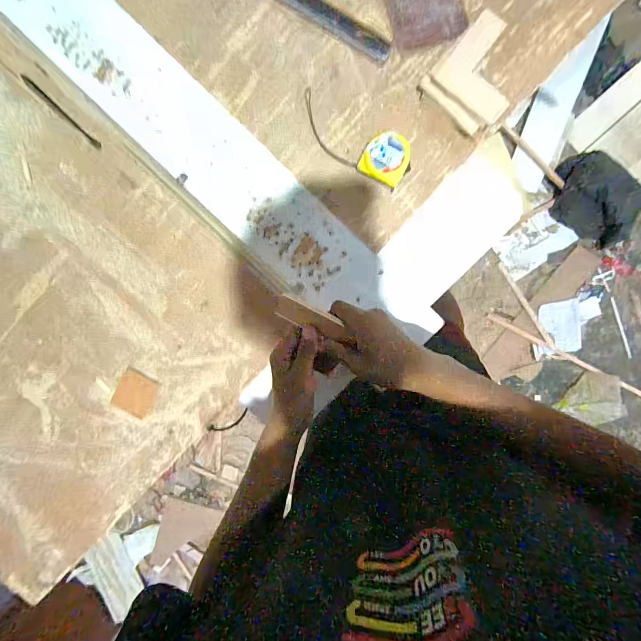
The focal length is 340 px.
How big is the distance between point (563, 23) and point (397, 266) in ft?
1.300

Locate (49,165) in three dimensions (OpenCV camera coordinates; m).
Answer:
(-0.428, -0.245, 0.540)

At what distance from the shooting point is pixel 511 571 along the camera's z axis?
31.8cm

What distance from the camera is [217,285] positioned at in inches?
21.59

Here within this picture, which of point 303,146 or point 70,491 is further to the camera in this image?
point 70,491

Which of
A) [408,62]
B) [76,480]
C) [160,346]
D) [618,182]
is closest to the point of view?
[408,62]

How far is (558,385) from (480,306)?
466 mm

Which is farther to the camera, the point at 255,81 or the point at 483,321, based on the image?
the point at 483,321

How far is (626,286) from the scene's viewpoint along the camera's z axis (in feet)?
4.221

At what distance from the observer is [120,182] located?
53.9 cm

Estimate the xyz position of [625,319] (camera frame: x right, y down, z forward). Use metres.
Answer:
(1.164, -0.003, 1.305)

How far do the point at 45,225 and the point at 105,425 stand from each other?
13.79 inches

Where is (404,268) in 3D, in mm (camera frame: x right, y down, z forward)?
(131, -81, 532)

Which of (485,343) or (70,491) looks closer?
(70,491)

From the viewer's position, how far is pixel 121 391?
590mm

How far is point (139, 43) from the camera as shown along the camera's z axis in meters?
0.497

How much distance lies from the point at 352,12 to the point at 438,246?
356mm

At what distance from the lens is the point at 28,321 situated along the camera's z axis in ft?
1.898

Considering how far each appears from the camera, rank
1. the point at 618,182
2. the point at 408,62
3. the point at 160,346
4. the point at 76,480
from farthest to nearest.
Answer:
the point at 618,182 > the point at 76,480 > the point at 160,346 > the point at 408,62

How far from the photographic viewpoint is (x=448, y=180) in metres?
0.515

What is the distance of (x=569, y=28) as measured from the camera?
18.62 inches

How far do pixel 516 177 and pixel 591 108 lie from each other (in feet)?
1.088

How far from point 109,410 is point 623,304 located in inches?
66.18
